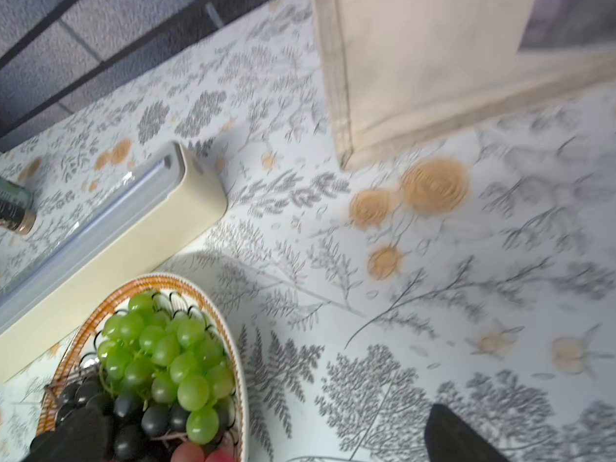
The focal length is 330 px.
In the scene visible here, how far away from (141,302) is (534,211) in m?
0.276

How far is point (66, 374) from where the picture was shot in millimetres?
266

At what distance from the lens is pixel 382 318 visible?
21.0 cm

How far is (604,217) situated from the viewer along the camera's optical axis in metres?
0.190

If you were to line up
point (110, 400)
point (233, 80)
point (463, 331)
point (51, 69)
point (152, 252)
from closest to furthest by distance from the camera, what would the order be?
1. point (463, 331)
2. point (110, 400)
3. point (152, 252)
4. point (233, 80)
5. point (51, 69)

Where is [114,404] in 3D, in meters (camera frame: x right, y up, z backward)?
(-0.136, -0.114, -0.211)

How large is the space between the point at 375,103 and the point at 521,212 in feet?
0.346

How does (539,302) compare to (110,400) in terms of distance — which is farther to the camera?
(110,400)

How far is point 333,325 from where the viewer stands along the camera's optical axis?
220 millimetres

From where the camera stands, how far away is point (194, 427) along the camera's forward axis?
184 mm

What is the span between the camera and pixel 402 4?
0.170 m

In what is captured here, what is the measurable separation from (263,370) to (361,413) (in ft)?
0.227

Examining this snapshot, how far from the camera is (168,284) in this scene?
0.250 metres

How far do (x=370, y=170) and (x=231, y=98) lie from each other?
19.2 cm

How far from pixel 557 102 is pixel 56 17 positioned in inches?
23.43

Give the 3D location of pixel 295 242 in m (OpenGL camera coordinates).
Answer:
(-0.011, -0.008, -0.254)

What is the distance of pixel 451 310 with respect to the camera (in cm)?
19.9

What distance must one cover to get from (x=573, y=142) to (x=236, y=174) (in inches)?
9.26

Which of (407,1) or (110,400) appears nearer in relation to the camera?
(407,1)

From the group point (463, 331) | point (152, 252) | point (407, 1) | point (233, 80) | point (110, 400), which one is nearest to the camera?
point (407, 1)

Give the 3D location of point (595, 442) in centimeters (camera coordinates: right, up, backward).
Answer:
(12.0, -8.5, -15.9)

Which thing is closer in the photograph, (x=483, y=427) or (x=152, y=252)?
(x=483, y=427)

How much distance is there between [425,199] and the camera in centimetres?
22.8
